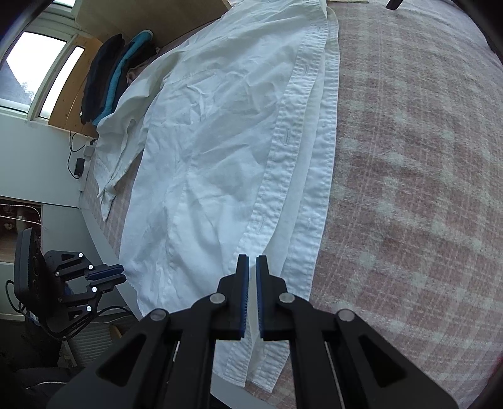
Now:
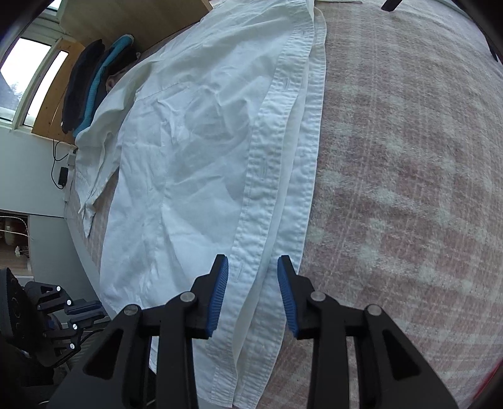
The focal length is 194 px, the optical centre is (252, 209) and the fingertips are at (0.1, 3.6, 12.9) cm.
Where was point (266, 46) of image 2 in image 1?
[286, 39]
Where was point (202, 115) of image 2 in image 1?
[232, 93]
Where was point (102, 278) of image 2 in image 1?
[122, 254]
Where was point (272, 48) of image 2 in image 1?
[292, 40]
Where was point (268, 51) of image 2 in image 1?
[289, 42]
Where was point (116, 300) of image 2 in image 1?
[134, 276]
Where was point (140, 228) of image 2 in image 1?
[162, 197]
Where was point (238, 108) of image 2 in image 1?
[265, 89]
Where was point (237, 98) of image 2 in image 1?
[265, 81]
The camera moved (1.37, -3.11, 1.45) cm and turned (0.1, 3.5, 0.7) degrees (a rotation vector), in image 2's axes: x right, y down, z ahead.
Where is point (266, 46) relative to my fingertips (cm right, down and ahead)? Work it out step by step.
Match in image 1: (286, 39)
Lens distortion: too large to triangulate
Depth ≈ 14.0 cm
Right of the camera ≈ 1.4 cm
Down from the camera ≈ -16.0 cm
From the fingertips = (right, down, depth) - fingertips = (1.4, -16.0, 14.0) - (0.1, 3.6, 12.9) = (1.3, -19.6, 1.1) cm
Between the fingers? no
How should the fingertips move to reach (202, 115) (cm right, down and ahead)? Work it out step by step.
Match in image 1: (232, 93)
Lens distortion: too large to triangulate
Depth ≈ 15.8 cm
Right of the camera ≈ -4.5 cm
Down from the camera ≈ -8.6 cm
From the fingertips = (right, down, depth) - fingertips = (-4.5, -8.6, 15.8) - (0.1, 3.6, 12.9) = (-4.6, -12.2, 2.9) cm
Between the fingers? no
